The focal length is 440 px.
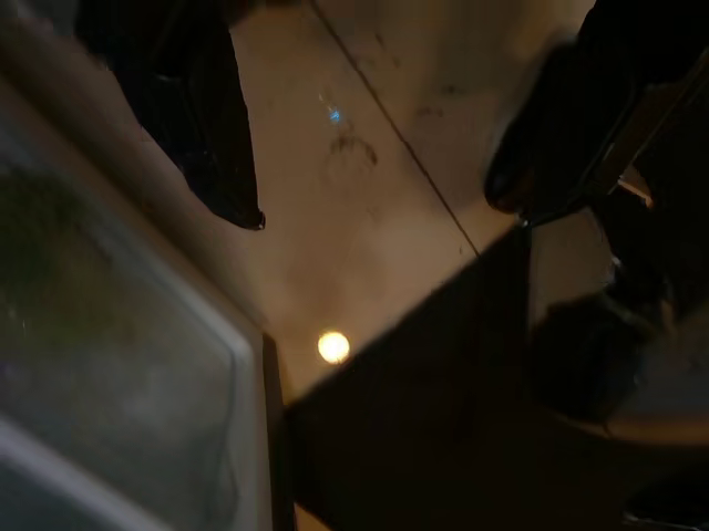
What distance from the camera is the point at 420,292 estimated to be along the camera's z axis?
0.549 metres

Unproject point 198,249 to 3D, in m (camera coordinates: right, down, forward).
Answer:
(-0.164, -0.026, 0.464)

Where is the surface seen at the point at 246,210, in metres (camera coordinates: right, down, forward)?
(-0.025, -0.015, 0.103)

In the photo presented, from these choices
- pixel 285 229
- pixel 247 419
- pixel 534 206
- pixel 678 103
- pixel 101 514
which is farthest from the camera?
pixel 285 229

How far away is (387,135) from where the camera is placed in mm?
481

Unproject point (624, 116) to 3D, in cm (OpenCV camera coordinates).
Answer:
(4.4, -2.6, 7.1)

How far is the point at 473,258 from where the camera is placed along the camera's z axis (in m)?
0.551

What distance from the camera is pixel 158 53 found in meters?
0.063

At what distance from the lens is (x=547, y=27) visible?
480 mm

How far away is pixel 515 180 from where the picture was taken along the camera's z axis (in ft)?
1.645

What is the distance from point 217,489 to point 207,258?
269 millimetres

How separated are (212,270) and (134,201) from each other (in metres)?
0.102

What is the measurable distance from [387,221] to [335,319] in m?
0.132

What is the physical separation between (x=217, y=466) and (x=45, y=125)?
0.326 metres

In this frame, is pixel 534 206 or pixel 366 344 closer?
pixel 534 206

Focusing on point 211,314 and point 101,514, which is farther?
point 211,314

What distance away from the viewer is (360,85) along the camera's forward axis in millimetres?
456

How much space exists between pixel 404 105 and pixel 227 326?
0.973ft

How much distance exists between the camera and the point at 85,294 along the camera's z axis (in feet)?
0.905

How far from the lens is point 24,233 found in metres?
0.264

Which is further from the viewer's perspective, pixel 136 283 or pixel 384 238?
pixel 384 238

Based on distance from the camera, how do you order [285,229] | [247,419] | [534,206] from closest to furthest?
[534,206], [247,419], [285,229]

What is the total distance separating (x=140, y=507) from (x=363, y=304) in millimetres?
363
